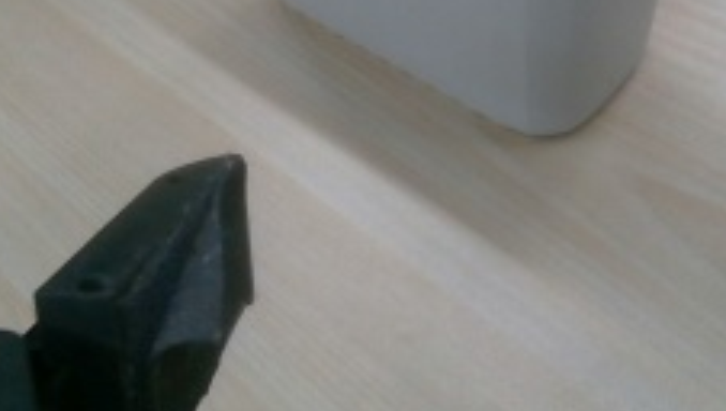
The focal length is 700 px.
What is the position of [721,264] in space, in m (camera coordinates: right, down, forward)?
(0.103, 0.017, 0.194)

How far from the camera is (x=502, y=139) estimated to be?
228mm

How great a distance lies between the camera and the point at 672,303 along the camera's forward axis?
19.1cm

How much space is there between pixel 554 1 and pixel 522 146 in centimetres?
6.6

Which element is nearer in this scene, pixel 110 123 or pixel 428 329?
pixel 428 329

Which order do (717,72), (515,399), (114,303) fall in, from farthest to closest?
(717,72) > (515,399) > (114,303)

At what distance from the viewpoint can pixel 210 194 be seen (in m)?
0.088

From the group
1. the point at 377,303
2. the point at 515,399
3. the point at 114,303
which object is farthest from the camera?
the point at 377,303

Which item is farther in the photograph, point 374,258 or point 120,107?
point 120,107

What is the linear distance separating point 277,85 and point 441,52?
0.070 m

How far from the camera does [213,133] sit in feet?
0.818

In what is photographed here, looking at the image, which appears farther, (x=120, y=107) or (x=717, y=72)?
(x=120, y=107)

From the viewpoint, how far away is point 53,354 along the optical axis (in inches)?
2.77

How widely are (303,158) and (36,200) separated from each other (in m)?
0.091

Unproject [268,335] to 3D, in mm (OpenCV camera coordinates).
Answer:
(-26, 37, 208)

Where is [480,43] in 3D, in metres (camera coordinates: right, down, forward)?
(0.034, -0.047, 0.196)

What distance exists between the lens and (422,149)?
9.13 inches

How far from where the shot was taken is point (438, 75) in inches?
8.91

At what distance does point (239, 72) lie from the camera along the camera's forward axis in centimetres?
26.2

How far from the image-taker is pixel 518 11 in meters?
0.174

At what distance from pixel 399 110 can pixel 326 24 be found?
0.046m

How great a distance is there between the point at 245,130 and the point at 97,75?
0.226 feet

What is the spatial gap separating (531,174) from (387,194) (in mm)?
47
